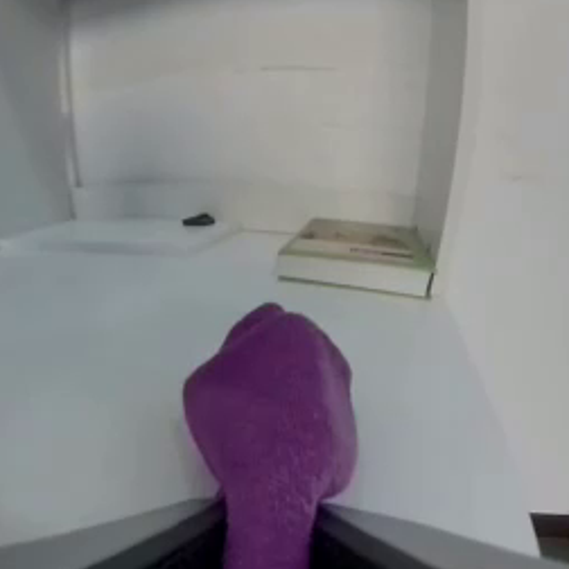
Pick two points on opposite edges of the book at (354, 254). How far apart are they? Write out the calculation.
True size ≈ 14.9 cm
Opposite edges: (288, 246), (431, 265)
Size in the image = √((431 - 288)² + (265 - 246)²) = 144 px
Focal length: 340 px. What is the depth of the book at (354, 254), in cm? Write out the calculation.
Depth = focal length × true size / size in the image = 340 × 14.9 / 144 = 35.2 cm
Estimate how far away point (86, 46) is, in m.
0.508
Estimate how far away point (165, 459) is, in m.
0.147
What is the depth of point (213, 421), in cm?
10.3
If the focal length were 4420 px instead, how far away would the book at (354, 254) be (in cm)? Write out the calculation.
Depth = focal length × true size / size in the image = 4420 × 14.9 / 144 = 457.3 cm
